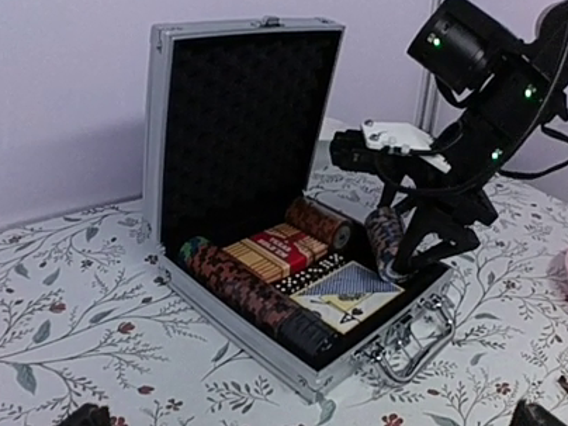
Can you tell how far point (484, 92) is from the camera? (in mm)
362
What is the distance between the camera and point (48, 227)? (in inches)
20.8
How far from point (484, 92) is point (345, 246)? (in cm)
22.2
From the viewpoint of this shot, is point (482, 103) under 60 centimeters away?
yes
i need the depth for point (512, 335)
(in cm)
40.9
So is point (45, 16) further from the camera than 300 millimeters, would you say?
yes
